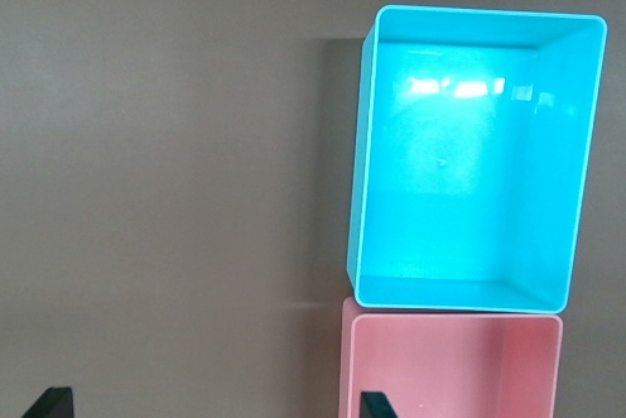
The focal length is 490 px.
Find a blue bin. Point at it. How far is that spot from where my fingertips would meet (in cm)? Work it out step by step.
Where the fingertips would meet: at (220, 402), depth ~ 16.4 cm
Blue bin: at (478, 99), depth ~ 61.3 cm
Ahead = object depth - fingertip depth = 61.3 - 16.4 = 44.9 cm
Right of the fingertips ~ 29.6 cm
Down from the fingertips ~ -21.8 cm
Total distance = sqrt(ahead**2 + right**2 + down**2) = sqrt(44.9**2 + 29.6**2 + (-21.8)**2) = 58.0 cm
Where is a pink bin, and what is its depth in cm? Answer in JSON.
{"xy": [467, 379], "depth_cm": 66.3}
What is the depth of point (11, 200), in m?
0.624
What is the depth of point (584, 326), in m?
0.653
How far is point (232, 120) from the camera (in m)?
0.612
